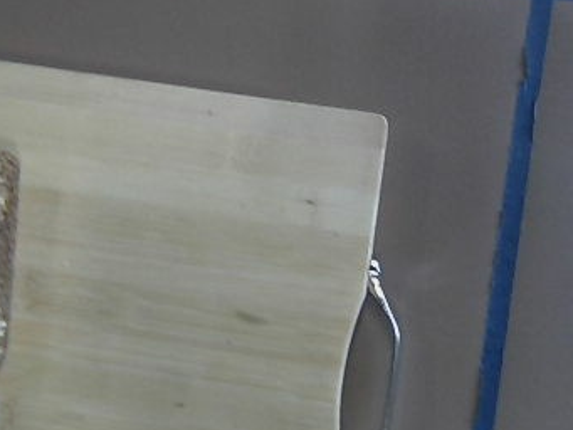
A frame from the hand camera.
Report the depth value at the point at (197, 190).
Answer: ~35.8cm.
What is the Euclidean distance between the point at (352, 64) and the point at (12, 165)?
Answer: ~16.3cm.
Is distance camera to the point at (352, 64) smaller than 88cm? Return a boolean.
Answer: True
What's the depth of the point at (135, 398) in this frame?
Answer: ~35.8cm.
What's the range from the camera to the point at (81, 167)?
Answer: ~36.5cm.
For this image, determine the depth of the point at (501, 96).
Answer: ~35.4cm.
